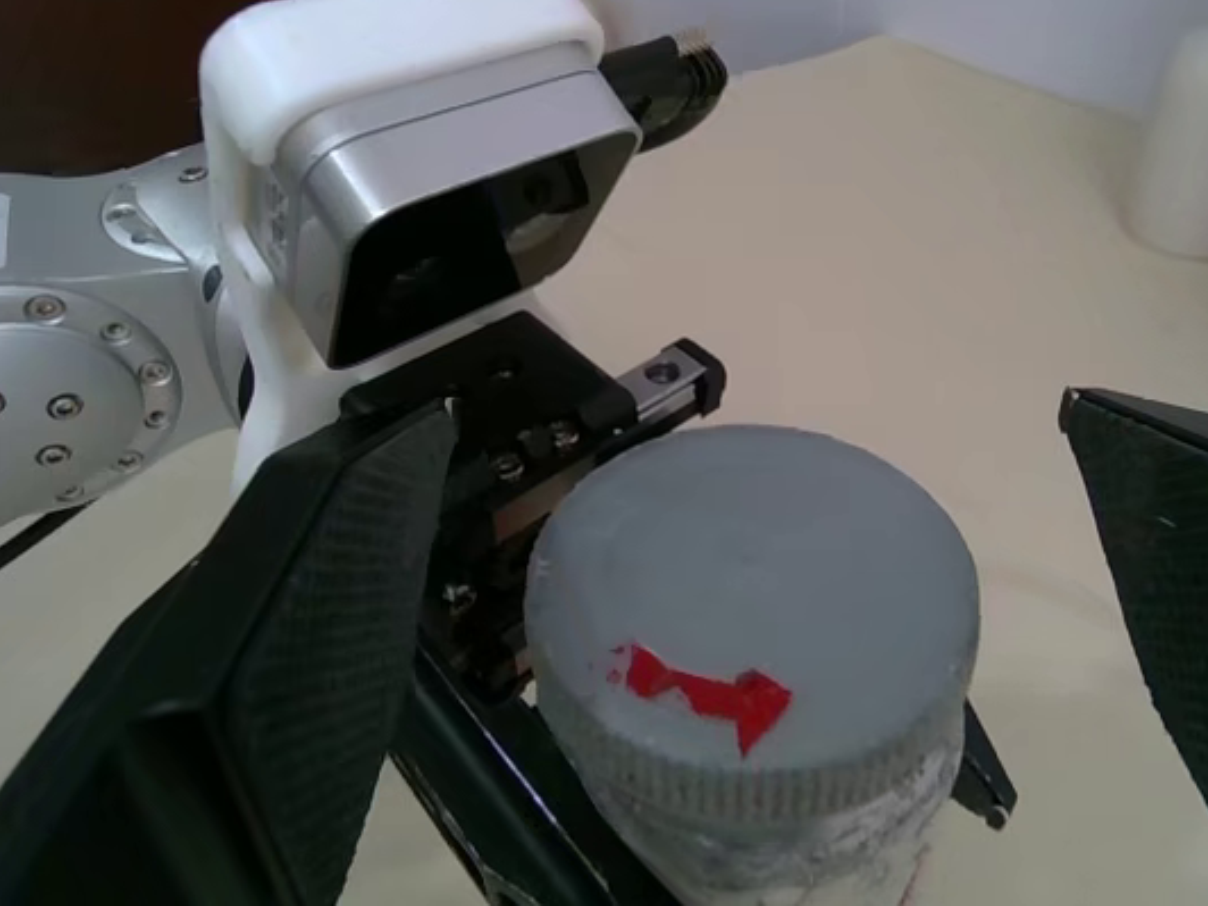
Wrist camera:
breadth of the grey lid (cm): 4.6
camera depth of the grey lid (cm): 8.7
